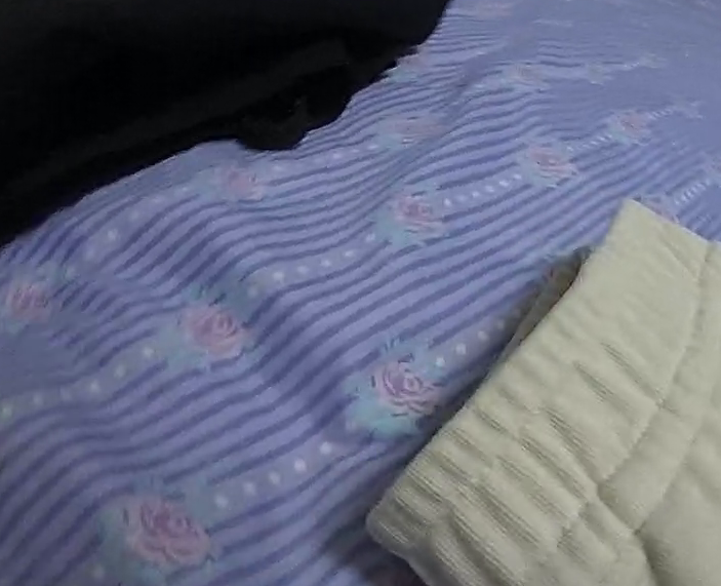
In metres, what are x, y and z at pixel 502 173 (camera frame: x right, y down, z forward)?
(0.058, -0.053, 0.264)

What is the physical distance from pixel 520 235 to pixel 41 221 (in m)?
0.183

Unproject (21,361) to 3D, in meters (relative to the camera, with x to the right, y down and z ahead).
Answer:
(-0.103, 0.014, 0.171)

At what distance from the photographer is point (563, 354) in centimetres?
14.4

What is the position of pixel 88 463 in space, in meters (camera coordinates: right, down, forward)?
(-0.073, 0.040, 0.151)

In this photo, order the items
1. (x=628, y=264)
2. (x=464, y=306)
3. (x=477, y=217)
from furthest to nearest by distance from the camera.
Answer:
(x=477, y=217) → (x=464, y=306) → (x=628, y=264)

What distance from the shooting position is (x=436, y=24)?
31.2 centimetres

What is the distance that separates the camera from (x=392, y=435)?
17.6cm

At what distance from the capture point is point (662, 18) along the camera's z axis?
21.40 inches

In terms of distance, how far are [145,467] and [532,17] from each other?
1.313ft

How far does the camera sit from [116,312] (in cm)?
19.0

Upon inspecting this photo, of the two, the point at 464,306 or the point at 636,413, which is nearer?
the point at 636,413

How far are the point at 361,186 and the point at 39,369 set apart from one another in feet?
0.440

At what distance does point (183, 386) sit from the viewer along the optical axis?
177 millimetres

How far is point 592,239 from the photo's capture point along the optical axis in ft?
0.818

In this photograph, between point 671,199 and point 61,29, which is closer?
point 61,29

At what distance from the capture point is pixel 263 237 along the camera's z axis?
215 millimetres

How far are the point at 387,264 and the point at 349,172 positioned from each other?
53 millimetres

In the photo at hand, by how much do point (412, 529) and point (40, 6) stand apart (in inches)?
8.37

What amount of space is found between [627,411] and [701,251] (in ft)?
0.295

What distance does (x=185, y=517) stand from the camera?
146 mm

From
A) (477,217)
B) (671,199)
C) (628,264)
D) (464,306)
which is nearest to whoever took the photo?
(628,264)

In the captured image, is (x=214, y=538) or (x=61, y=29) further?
(x=61, y=29)
